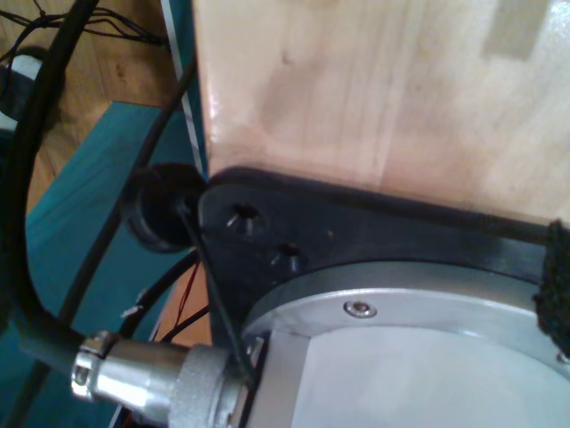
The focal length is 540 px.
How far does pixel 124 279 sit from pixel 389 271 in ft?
2.628

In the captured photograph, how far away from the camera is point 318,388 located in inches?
5.72

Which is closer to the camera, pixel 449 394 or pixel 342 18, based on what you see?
pixel 342 18

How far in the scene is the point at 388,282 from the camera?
13.1 centimetres

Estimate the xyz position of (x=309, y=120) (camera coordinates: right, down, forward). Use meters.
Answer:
(0.006, -0.021, 0.116)

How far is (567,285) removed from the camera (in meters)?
0.121

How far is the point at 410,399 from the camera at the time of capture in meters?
0.138

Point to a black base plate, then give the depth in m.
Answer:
[294,233], 0.137 m

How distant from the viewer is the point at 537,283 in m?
0.128

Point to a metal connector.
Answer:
[134,380]

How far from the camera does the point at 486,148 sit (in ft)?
0.367

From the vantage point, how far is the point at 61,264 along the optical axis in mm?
871

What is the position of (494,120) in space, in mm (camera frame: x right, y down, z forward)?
(41, -19, 107)

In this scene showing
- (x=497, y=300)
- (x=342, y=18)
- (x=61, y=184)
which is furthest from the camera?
(x=61, y=184)

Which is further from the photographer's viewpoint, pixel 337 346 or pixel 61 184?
pixel 61 184

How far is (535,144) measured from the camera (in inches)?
4.29

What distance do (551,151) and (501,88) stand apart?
18 mm

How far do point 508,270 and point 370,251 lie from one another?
3.2 cm

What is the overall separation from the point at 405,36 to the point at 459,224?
45 mm
